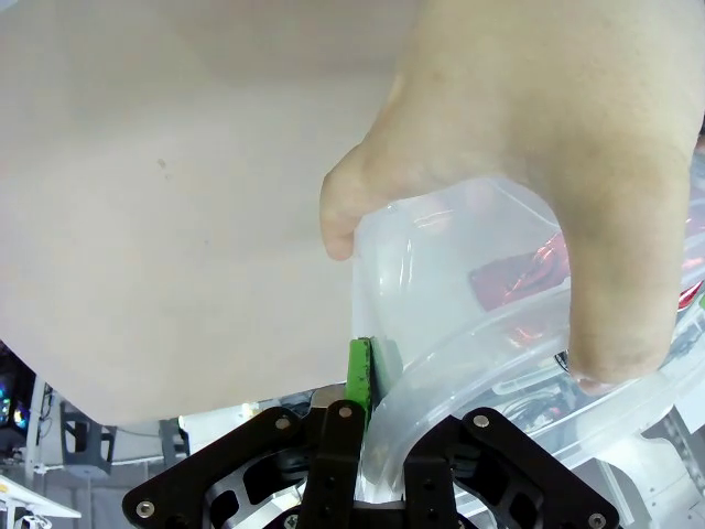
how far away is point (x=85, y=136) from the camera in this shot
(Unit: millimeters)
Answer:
246 millimeters
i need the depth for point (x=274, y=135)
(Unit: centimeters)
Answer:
29.7 centimeters
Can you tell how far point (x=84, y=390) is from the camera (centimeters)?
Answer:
47.6 centimeters
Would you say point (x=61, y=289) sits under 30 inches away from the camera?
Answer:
yes
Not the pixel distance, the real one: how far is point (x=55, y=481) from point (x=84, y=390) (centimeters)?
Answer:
370.0 centimeters
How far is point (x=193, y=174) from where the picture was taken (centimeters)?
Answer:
30.1 centimeters
